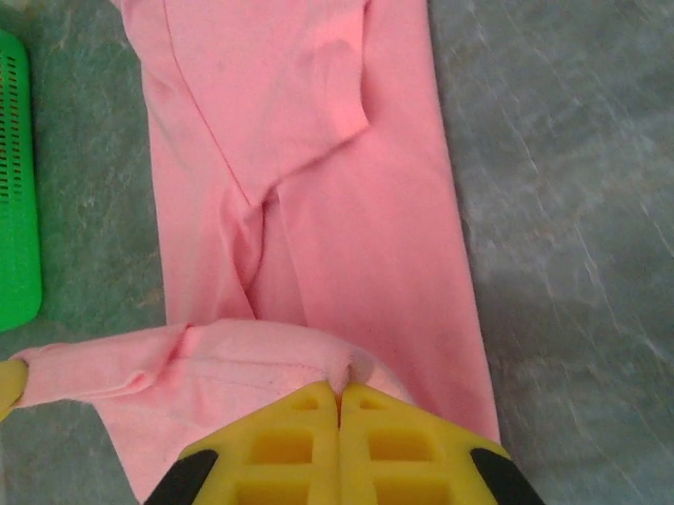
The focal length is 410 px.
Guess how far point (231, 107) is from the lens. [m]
About 0.24 metres.

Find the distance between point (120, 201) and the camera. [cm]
About 33 centimetres.

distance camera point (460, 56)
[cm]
About 17 centimetres.

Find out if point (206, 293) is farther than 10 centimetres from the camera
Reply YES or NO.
YES.

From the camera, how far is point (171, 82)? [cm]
About 26 centimetres.

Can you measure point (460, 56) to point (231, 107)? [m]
About 0.13 metres.

